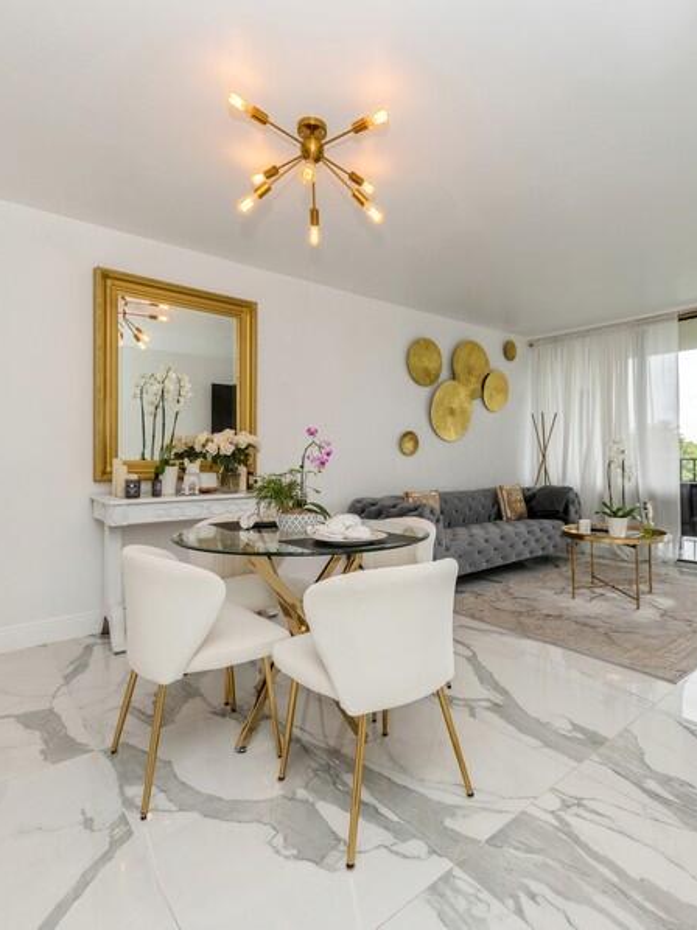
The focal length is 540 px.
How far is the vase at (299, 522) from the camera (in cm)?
235.2
